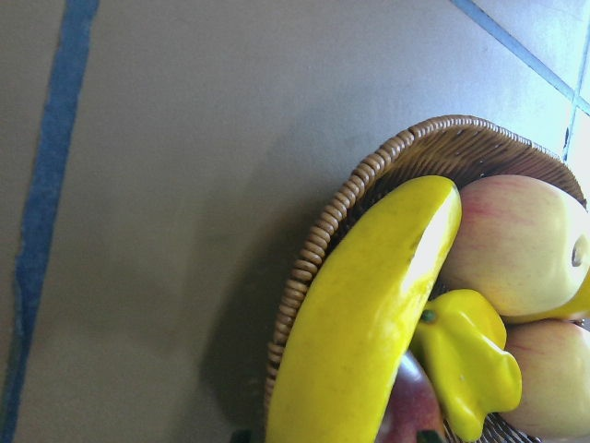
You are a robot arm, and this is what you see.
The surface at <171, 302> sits 178 mm from the camera.
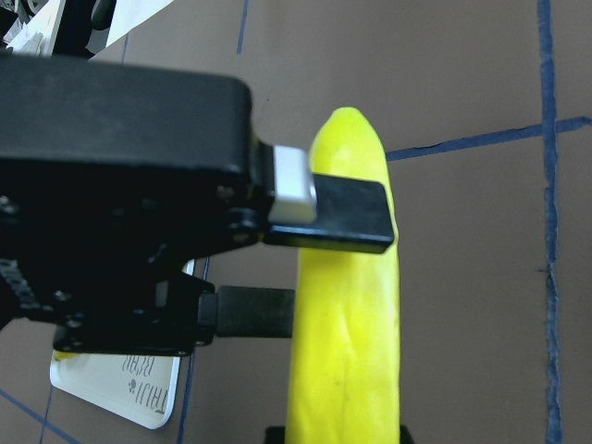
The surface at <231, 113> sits 103 mm from the camera.
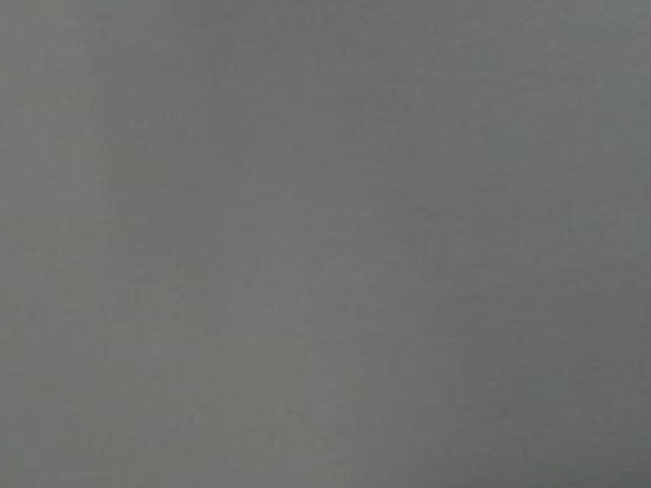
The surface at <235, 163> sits 382 mm from the camera.
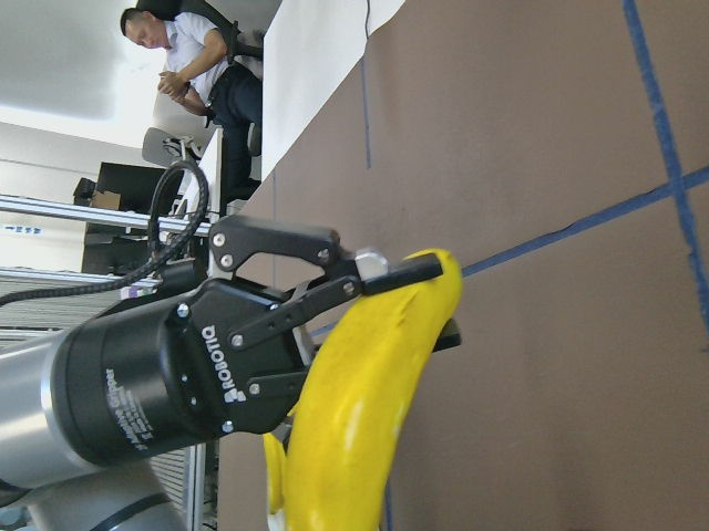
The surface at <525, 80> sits 480 mm from the camera.
